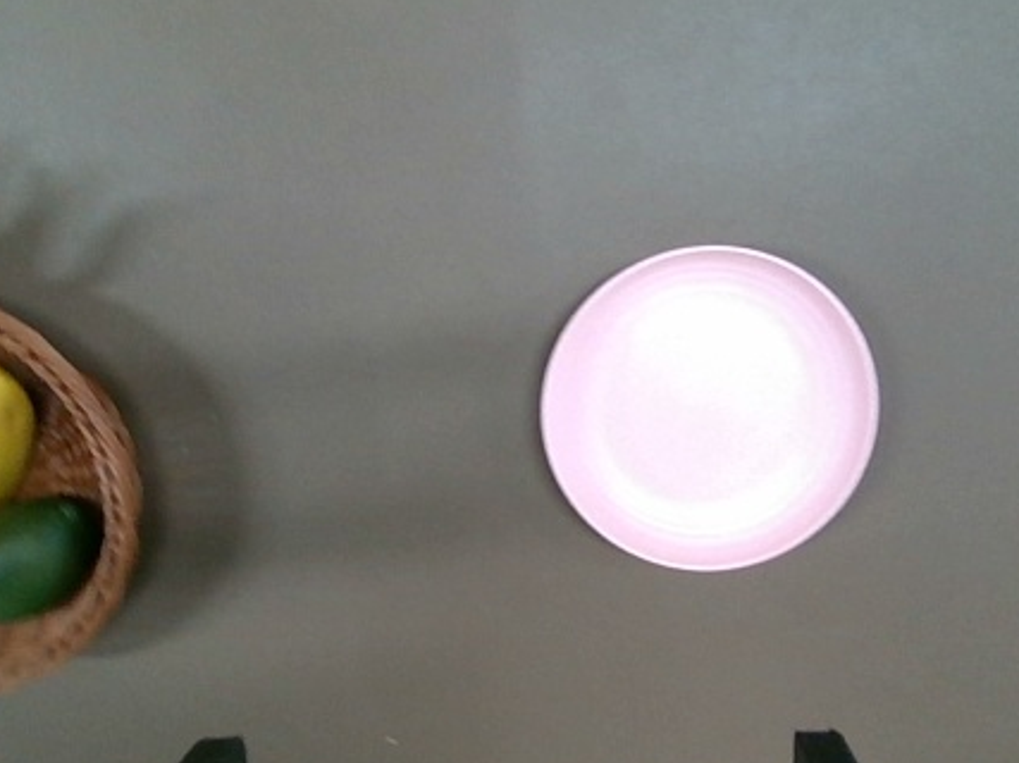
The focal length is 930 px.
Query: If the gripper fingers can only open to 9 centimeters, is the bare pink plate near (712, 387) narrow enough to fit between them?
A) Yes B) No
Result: B
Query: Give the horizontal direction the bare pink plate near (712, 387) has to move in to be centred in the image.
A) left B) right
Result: A
